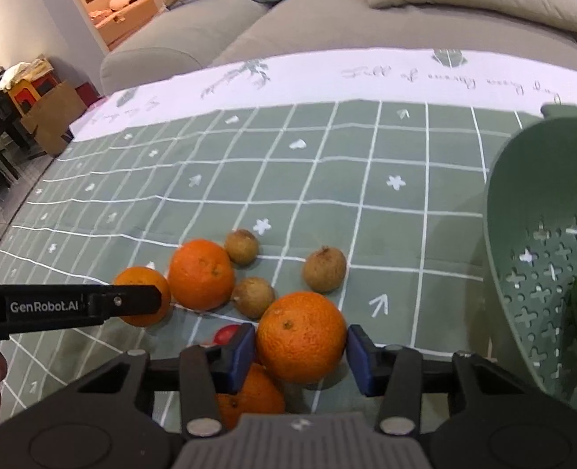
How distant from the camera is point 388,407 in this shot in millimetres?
62

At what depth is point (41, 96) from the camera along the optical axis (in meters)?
1.59

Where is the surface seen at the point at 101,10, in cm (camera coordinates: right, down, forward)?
(-260.6, -314.0, 321.6)

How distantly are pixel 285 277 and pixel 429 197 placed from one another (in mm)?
119

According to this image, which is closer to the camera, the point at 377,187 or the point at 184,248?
the point at 184,248

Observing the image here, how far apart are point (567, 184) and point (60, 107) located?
2.03 meters

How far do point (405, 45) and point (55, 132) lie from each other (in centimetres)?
185.9

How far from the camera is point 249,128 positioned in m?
0.34

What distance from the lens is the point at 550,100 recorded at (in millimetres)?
257

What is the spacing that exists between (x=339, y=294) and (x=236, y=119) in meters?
0.25

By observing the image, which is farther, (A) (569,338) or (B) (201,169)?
(B) (201,169)

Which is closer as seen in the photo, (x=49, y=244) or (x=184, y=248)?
(x=184, y=248)

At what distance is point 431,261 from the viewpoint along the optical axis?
0.639ft

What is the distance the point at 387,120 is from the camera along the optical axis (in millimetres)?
291

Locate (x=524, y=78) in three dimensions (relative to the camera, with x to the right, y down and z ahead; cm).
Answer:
(28.1, -19.6, 29.0)

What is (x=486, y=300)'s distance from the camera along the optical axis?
0.12 meters

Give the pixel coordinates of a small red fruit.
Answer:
[226, 335]

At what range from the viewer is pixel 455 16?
41.0 centimetres

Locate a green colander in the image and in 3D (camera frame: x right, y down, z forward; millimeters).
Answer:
(571, 204), at (194, -25, 164)
